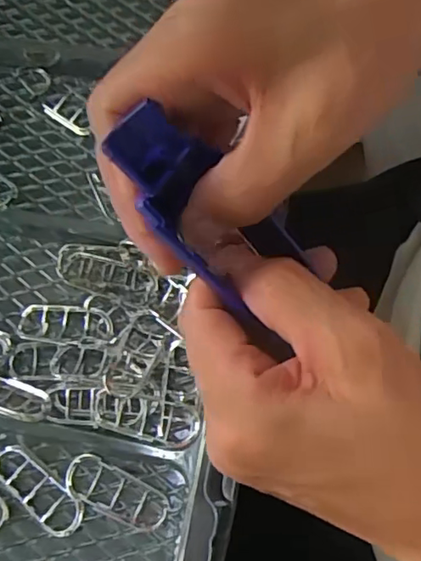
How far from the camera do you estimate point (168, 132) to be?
0.651ft

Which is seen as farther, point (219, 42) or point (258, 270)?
point (258, 270)

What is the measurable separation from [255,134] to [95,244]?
14.5 cm

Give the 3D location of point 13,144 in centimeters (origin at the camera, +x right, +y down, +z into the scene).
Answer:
(-11.7, -8.1, 34.2)

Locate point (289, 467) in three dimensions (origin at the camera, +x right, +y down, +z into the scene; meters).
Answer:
(0.026, 0.061, 0.187)

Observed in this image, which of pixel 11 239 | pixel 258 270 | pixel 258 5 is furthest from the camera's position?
pixel 11 239

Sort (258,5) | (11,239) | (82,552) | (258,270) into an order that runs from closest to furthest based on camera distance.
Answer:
(258,5), (258,270), (82,552), (11,239)

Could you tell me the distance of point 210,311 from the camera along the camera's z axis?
0.701 ft

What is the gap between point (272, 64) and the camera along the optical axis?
0.18m

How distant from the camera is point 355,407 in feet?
0.61

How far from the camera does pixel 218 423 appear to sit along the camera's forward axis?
19.3 cm

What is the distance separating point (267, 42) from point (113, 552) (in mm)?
235

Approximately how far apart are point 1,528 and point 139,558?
0.07 m

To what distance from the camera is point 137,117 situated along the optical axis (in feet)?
0.65

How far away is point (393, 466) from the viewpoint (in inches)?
7.19

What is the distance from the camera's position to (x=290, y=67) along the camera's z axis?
0.602 ft

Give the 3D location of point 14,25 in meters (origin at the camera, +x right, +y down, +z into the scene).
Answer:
(-0.124, -0.161, 0.368)

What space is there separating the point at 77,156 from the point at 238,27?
18.1 cm

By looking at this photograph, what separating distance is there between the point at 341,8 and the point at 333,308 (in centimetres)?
9.5

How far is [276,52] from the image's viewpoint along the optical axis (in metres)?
0.18

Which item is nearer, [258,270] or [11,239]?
[258,270]

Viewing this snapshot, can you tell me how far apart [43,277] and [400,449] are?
0.690 ft

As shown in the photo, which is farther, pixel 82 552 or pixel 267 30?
pixel 82 552
